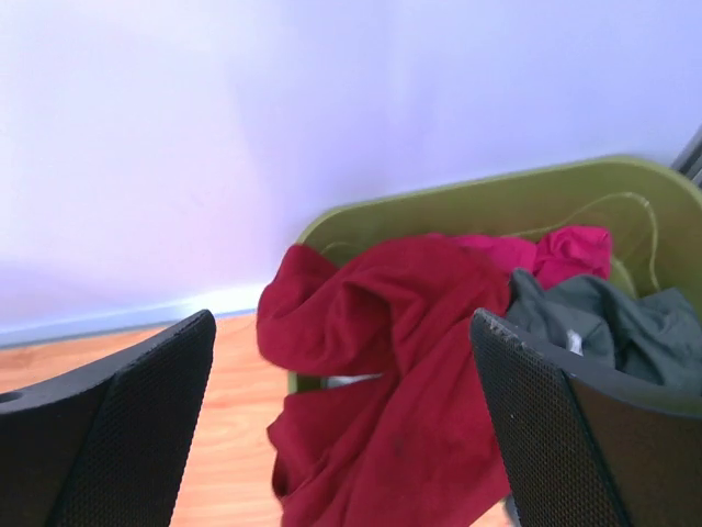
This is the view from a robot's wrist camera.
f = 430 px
### In three-dimensional space, how far apart are the spot at (574, 387) and the spot at (433, 332)? Give it in metres. Use a full sentence.
The segment joining the spot at (574, 387) and the spot at (433, 332) has a length of 0.254 meters.

### Which of these two is further from the camera: the spot at (505, 237), the spot at (112, 175)? Use a full sentence.
From the camera's viewpoint, the farther of the spot at (505, 237) and the spot at (112, 175) is the spot at (505, 237).

### distance from camera to the spot at (616, 113)? Give it in metres. Use a full sentence.
Relative to the camera, the spot at (616, 113) sits at a depth of 0.347 meters.

### Which of the two, the spot at (271, 295) or the spot at (614, 390), is further from the camera? Use a full sentence.
Comparing how far the spot at (271, 295) and the spot at (614, 390) are from the camera, the farther is the spot at (271, 295).

### What's the z-distance of the spot at (433, 332) from the camera? Give it in metres. Use a full sentence.
From where the picture was taken, the spot at (433, 332) is about 0.334 meters away.

### I want to know how far the spot at (574, 387) is from the camera. Give it in metres. Use a full sentence.
The spot at (574, 387) has a depth from the camera of 0.083 meters.

